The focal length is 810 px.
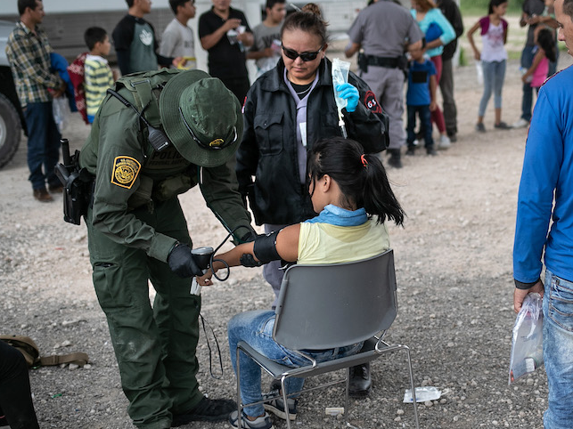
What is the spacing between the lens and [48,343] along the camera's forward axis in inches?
184

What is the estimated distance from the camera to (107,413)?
3.83 m

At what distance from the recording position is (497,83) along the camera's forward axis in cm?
988

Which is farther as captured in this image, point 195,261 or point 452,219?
point 452,219

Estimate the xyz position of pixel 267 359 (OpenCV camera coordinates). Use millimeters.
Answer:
(-72, 566, 3174)

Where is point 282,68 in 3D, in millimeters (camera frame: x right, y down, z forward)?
(-15, -676, 3787)

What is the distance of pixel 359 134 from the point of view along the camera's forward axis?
3722 millimetres

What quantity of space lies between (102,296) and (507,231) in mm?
3686

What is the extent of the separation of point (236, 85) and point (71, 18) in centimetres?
634

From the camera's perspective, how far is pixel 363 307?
2999mm

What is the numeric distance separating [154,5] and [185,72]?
11249 millimetres

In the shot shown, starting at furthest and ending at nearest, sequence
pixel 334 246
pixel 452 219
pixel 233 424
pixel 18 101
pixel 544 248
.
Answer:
pixel 18 101, pixel 452 219, pixel 233 424, pixel 334 246, pixel 544 248

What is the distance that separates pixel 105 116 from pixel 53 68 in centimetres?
462

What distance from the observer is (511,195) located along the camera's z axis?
7.02m

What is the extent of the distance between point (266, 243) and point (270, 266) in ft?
3.36

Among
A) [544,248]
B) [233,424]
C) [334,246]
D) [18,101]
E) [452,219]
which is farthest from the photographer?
[18,101]

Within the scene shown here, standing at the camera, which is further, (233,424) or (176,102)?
(233,424)

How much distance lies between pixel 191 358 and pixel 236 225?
668 millimetres

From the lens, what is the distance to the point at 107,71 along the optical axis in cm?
769

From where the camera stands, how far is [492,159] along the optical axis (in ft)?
27.5

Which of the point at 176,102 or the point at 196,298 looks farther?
the point at 196,298

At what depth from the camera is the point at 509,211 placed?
21.6 feet

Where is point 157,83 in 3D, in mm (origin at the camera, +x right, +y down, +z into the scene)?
(-489, -498, 3144)
